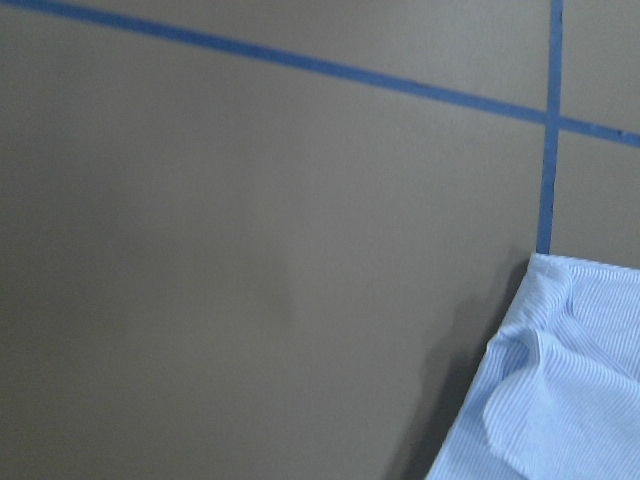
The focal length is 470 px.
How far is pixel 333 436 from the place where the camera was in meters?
0.256

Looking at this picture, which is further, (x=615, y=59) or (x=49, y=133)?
(x=615, y=59)

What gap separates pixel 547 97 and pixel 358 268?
17.3 cm

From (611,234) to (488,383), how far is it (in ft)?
0.441

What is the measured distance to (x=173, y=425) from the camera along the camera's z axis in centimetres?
24.5

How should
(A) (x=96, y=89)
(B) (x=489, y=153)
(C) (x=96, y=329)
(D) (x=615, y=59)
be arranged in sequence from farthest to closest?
1. (D) (x=615, y=59)
2. (B) (x=489, y=153)
3. (A) (x=96, y=89)
4. (C) (x=96, y=329)

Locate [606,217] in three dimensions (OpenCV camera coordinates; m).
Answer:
(0.187, -0.017, 0.303)

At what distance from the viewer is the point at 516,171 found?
0.978 ft

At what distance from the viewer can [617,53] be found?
324mm

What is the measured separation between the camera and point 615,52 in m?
0.324

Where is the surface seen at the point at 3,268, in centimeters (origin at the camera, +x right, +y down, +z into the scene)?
(-16.8, 1.4, 24.6)

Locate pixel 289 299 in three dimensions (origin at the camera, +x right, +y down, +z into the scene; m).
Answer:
(-0.018, 0.032, 0.265)

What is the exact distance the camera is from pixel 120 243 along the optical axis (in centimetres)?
25.7

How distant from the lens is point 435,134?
294 mm

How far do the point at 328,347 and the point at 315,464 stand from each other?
6.3 cm

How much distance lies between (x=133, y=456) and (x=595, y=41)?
39.2 centimetres

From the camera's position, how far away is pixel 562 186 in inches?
11.91

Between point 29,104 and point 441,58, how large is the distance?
0.817 feet

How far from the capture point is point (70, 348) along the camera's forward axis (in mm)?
244

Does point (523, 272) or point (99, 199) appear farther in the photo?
point (523, 272)

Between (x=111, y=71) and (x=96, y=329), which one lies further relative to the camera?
(x=111, y=71)

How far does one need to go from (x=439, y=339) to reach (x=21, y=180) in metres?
0.252

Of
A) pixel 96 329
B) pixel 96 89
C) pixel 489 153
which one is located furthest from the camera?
pixel 489 153
